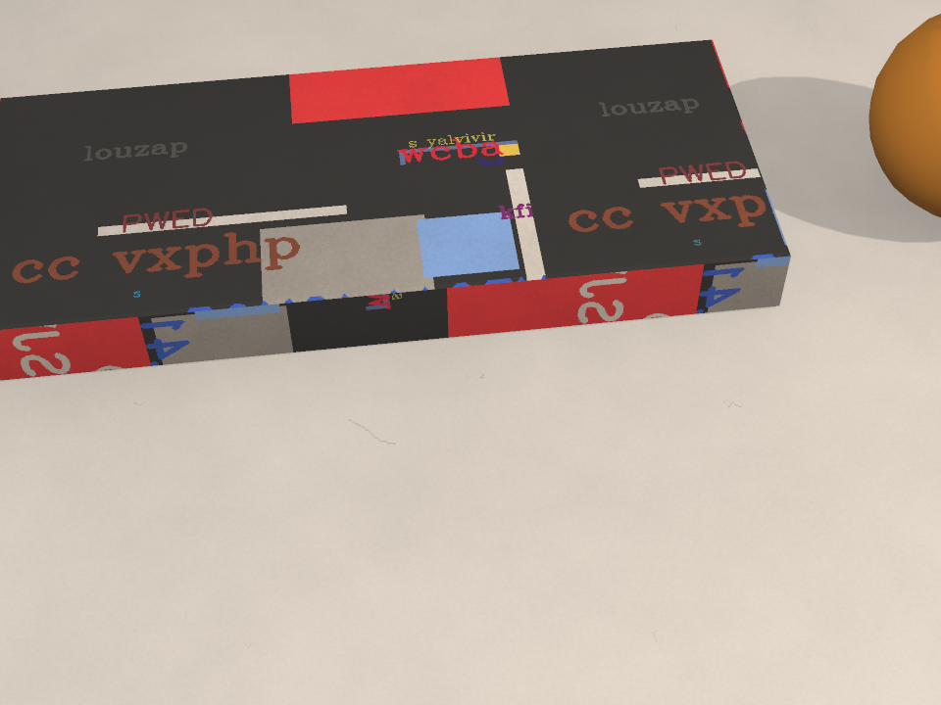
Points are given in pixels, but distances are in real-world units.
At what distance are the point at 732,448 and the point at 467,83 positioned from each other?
5.23 inches

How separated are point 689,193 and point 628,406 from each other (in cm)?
6.2

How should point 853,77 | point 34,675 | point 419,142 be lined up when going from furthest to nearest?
point 853,77 → point 419,142 → point 34,675

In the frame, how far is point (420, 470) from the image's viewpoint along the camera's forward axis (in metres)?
0.354

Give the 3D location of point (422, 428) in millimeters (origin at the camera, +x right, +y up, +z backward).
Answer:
(-12, -19, -362)

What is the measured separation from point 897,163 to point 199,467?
198mm

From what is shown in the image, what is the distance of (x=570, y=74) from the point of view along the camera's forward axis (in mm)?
418

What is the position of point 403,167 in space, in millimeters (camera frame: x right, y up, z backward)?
(-18, 50, -393)

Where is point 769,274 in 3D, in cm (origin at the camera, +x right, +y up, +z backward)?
(7.7, 2.0, -37.7)

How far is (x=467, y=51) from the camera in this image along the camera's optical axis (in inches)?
18.02

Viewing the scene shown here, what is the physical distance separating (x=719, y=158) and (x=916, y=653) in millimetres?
143

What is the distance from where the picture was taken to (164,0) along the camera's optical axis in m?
0.476

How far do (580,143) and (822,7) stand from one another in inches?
4.83

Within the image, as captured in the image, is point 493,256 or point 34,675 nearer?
point 34,675

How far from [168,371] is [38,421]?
3.4cm

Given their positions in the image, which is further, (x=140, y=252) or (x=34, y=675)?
(x=140, y=252)

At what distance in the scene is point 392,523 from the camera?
34.4 centimetres

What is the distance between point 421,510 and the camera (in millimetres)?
347

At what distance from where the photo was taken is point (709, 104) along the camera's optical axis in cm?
40.9

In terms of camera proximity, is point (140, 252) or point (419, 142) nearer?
point (140, 252)

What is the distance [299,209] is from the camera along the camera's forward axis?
38.3 centimetres

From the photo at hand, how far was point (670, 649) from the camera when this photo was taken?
1.057ft

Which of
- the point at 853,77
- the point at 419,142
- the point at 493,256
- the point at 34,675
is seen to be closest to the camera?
the point at 34,675
